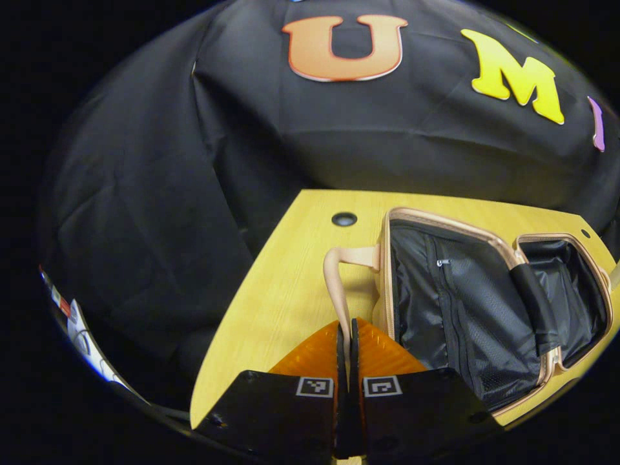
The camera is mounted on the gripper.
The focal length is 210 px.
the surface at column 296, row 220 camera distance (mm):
401
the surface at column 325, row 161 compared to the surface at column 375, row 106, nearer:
surface at column 375, row 106
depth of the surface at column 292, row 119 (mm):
400
